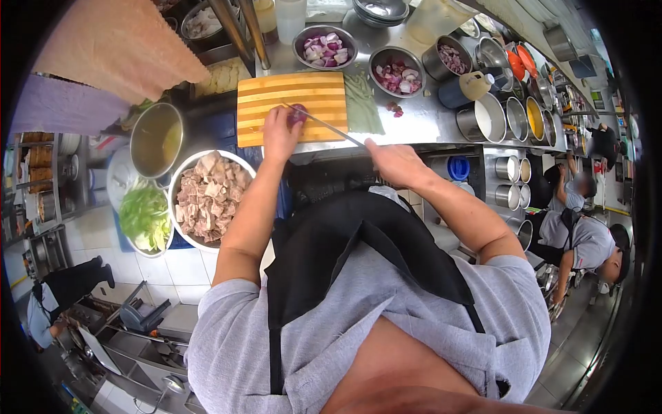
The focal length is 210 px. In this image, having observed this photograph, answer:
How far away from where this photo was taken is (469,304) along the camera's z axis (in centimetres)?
16.2

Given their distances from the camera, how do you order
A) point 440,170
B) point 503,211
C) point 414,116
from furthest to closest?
point 440,170, point 503,211, point 414,116

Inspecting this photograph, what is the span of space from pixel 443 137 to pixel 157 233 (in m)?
1.179

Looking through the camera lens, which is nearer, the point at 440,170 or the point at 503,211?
the point at 503,211

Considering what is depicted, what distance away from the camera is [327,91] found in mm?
515

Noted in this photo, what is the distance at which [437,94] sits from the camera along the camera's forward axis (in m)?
0.569

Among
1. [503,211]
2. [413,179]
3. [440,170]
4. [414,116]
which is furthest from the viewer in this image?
[440,170]

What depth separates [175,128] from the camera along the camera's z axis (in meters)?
0.667

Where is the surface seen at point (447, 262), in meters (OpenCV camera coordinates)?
(0.159, 0.069, 0.239)

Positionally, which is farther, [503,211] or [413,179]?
[503,211]

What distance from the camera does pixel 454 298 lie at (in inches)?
6.70

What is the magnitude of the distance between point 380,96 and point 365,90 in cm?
5.5

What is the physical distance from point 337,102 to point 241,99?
0.881ft

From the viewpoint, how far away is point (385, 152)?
39.2cm

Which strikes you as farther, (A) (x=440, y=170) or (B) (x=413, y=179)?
(A) (x=440, y=170)

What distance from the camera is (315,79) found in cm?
50.6

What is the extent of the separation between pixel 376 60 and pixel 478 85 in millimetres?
305

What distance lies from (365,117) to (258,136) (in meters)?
0.302

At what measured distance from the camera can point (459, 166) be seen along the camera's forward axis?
1102 millimetres

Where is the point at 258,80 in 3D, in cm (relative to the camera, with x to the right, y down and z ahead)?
(-19.1, -36.3, 49.4)

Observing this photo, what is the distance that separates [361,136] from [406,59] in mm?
297

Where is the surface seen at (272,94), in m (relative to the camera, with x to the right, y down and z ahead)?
(-0.146, -0.312, 0.503)

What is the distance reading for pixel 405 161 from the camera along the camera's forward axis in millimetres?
374
